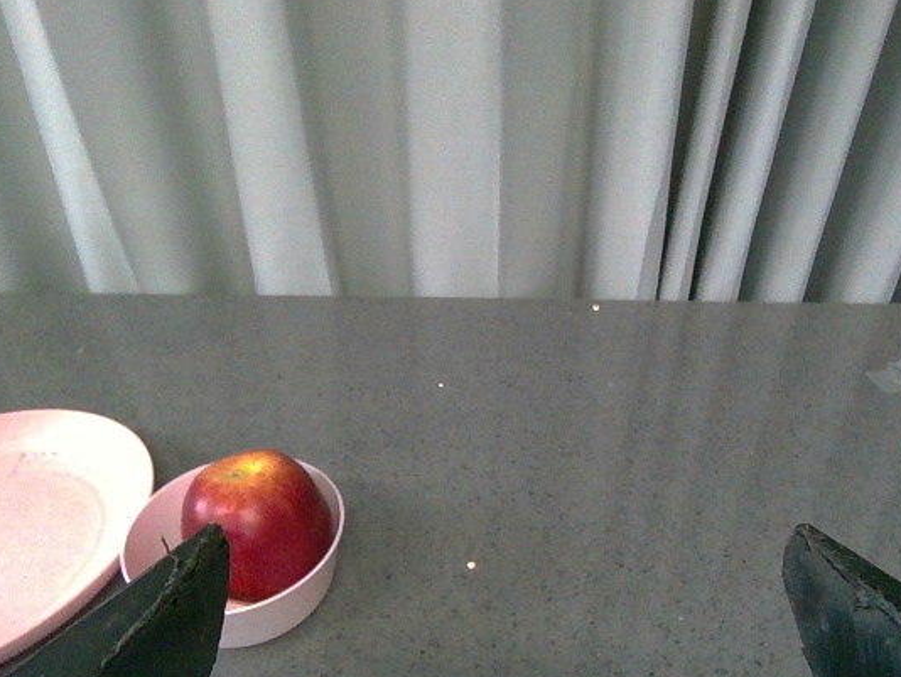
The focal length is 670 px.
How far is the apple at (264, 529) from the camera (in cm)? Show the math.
True span ≈ 7.7 cm
Edge pixels: (213, 463), (301, 576)
Span in pixels = sqrt((301 - 213)^2 + (576 - 463)^2) = 143 px
Distance = focal length * true span / span in pixels = 670 * 7.7 / 143 = 36.1 cm
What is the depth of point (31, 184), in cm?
70.3
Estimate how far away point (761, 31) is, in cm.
54.3
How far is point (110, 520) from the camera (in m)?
0.430
